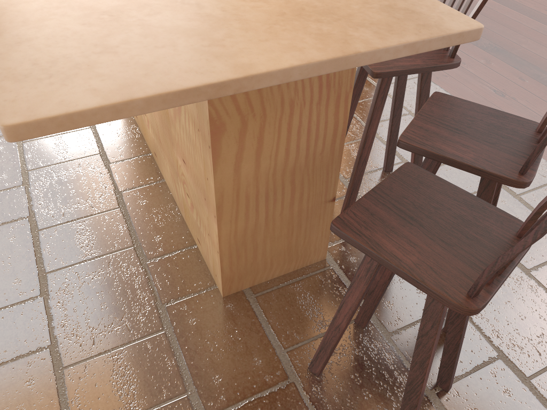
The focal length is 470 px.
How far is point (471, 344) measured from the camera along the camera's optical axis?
198cm

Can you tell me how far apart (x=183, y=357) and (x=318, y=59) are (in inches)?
52.3

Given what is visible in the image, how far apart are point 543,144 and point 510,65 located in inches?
115

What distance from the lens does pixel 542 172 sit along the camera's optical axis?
9.31ft

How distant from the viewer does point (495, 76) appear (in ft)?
12.1

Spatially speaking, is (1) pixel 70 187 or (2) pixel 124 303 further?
(1) pixel 70 187

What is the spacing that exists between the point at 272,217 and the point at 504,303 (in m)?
1.14

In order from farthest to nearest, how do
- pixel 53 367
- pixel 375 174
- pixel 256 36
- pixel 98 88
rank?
pixel 375 174 > pixel 53 367 > pixel 256 36 > pixel 98 88

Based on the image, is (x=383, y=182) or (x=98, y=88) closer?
(x=98, y=88)

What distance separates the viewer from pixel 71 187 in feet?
8.61

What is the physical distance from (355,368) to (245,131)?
1037 mm

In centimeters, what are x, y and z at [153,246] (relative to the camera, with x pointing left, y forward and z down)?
(59, 233, 20)

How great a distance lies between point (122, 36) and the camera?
1155mm

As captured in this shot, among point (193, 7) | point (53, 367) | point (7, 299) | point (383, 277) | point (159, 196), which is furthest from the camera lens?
point (159, 196)

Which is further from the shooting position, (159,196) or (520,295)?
(159,196)

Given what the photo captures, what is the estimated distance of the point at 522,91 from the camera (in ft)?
11.6

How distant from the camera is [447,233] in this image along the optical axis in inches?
49.5

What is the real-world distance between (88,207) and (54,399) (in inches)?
41.1

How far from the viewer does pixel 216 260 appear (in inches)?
79.5

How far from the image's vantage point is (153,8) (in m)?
1.29

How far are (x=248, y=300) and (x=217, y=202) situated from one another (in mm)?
590

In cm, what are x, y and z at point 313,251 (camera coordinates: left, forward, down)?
(-19, 221, 22)

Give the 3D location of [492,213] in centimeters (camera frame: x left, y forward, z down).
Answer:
(-61, 132, 2)
